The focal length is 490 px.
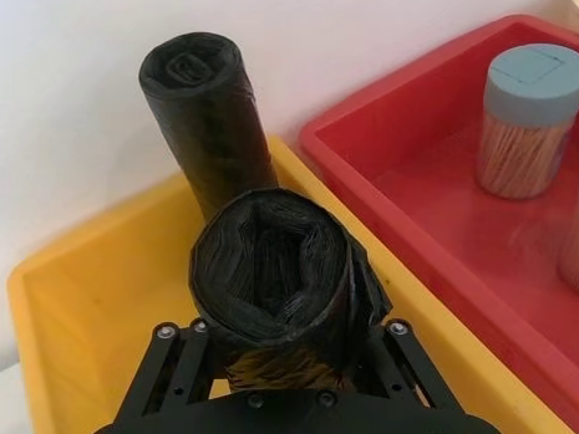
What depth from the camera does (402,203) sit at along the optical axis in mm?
334

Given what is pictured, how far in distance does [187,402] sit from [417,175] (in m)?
0.262

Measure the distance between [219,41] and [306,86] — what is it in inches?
4.52

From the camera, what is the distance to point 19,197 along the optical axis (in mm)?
256

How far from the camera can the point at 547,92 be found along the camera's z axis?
0.866ft

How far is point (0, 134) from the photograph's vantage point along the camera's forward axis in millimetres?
233

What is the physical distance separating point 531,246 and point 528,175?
0.142ft

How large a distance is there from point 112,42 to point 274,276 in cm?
16.4

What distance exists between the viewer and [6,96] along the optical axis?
0.737 feet

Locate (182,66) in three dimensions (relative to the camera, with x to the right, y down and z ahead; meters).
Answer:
(-0.043, -0.060, 0.196)

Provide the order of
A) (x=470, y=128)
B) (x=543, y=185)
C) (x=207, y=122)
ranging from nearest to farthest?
(x=207, y=122), (x=543, y=185), (x=470, y=128)

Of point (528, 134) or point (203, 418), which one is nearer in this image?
point (203, 418)

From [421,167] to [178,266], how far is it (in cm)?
18.3

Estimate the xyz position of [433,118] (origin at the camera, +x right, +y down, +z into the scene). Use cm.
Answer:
(10.0, -6.8, 34.9)

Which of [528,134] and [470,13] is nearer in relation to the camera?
[528,134]

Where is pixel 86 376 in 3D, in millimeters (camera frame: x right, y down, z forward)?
(-114, 90, 265)

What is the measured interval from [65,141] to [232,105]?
0.112 meters

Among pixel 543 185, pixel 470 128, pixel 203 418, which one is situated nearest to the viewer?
pixel 203 418

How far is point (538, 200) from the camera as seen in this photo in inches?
12.64

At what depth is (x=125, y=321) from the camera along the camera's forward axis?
0.998ft

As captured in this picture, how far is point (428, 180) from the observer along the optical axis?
0.345 metres

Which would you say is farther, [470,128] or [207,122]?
[470,128]

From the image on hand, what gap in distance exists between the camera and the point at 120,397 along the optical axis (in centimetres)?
26.9
